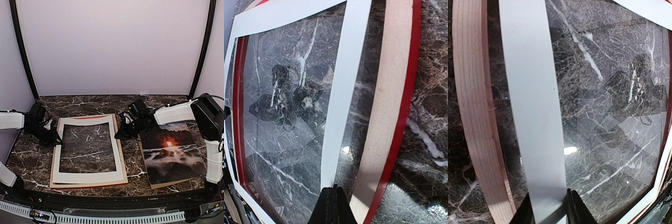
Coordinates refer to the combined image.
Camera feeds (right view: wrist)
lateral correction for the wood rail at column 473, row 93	left
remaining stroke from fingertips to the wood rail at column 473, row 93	0.9 in
